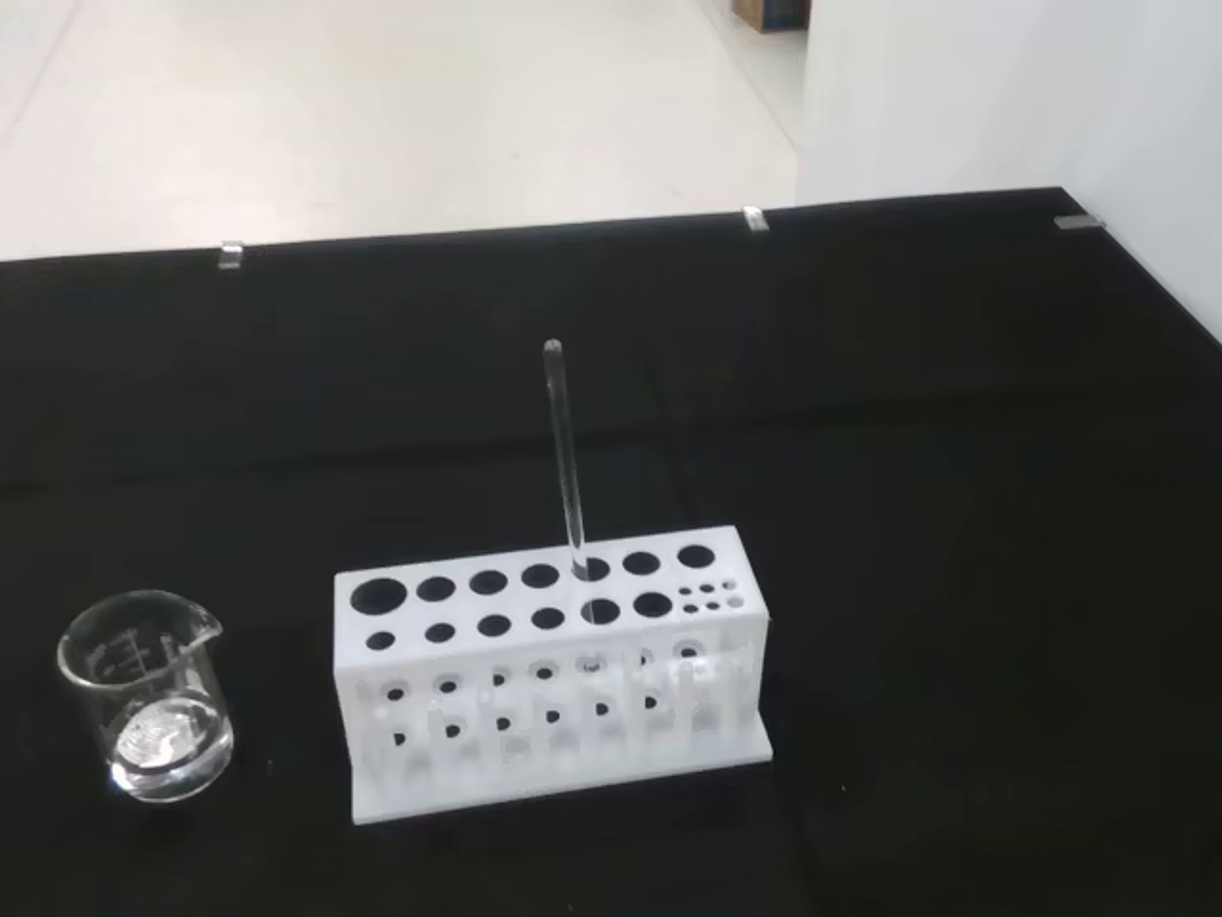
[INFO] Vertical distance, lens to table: 54 cm
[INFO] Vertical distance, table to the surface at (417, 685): 7 cm
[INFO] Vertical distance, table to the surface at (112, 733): 5 cm
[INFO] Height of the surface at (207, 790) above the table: 0 cm
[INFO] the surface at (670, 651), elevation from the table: 6 cm
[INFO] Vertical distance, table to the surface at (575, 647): 8 cm
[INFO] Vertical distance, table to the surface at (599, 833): 0 cm
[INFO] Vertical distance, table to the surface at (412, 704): 6 cm
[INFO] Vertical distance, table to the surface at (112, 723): 6 cm
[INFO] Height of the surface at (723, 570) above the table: 9 cm
